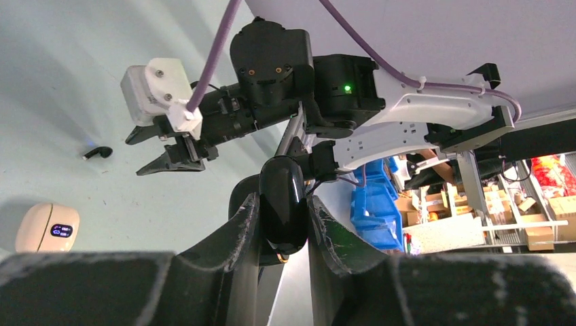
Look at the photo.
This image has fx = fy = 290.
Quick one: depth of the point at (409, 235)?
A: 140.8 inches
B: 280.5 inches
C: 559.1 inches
A
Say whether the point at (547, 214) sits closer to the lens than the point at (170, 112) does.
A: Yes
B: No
B
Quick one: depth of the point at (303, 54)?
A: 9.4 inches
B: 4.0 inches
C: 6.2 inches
A
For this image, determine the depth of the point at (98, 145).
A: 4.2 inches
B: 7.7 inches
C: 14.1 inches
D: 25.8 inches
C
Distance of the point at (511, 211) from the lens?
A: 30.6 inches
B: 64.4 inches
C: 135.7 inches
C
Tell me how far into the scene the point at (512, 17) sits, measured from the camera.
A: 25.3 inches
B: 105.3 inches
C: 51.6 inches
A
